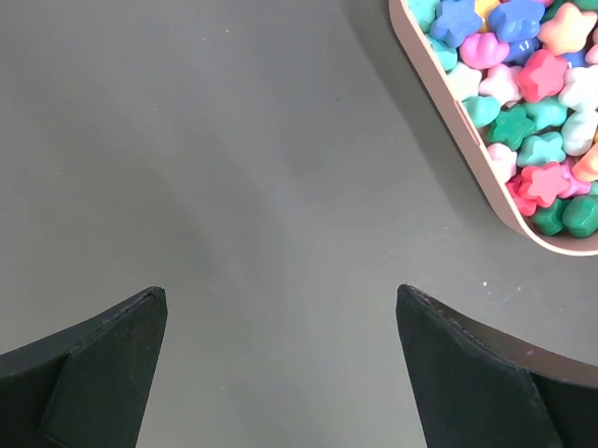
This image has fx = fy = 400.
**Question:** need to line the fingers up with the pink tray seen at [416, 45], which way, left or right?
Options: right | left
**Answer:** right

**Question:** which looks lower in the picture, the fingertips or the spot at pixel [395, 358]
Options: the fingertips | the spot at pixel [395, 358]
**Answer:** the spot at pixel [395, 358]

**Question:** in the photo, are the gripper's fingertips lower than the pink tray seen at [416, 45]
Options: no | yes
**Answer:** yes

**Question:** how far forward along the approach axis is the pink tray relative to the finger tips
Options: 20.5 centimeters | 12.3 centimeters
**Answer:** 12.3 centimeters

